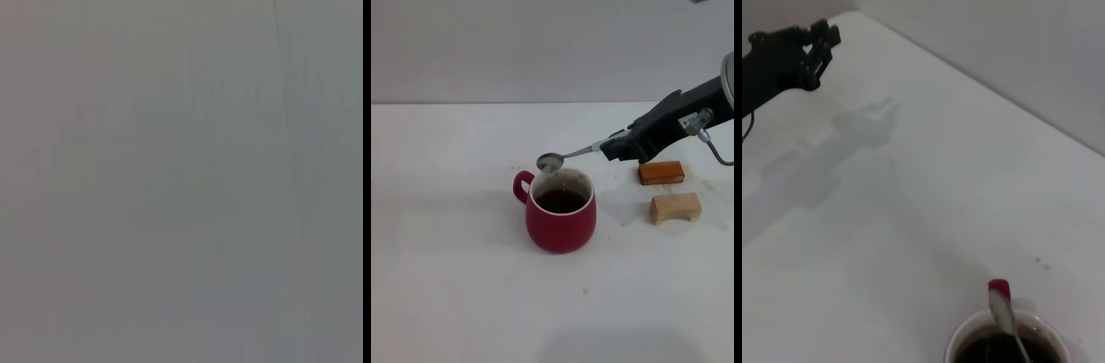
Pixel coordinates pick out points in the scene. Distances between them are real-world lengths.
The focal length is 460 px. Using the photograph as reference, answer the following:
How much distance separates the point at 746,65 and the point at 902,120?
0.670 ft

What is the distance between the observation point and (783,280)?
1.462 feet

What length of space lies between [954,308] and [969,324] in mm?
95

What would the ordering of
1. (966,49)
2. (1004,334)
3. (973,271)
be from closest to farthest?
(1004,334), (973,271), (966,49)

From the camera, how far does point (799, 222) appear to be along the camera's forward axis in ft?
1.609

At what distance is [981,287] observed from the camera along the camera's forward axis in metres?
0.416

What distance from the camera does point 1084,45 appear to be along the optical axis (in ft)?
1.368

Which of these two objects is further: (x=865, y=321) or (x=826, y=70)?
(x=826, y=70)

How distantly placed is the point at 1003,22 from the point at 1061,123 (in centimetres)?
12.7

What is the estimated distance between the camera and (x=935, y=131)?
55.8 cm

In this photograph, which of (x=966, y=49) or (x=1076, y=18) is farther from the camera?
(x=966, y=49)

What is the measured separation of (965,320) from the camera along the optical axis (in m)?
0.308

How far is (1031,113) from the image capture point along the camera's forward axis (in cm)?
55.4

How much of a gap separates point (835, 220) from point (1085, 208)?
0.257 m

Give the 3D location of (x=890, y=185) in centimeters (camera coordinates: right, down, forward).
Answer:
(-3.7, 0.5, 50.9)

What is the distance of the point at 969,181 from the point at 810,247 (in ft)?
0.591

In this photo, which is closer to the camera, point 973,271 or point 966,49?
point 973,271

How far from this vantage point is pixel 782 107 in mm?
625

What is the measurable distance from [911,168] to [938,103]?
117 millimetres

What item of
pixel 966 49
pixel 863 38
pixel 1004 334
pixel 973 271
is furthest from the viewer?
pixel 863 38

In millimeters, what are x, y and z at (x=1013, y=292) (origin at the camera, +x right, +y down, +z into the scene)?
(80, 100, 408)

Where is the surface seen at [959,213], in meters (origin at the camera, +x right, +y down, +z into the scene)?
(0.037, 0.033, 0.472)

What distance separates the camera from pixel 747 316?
0.426 metres
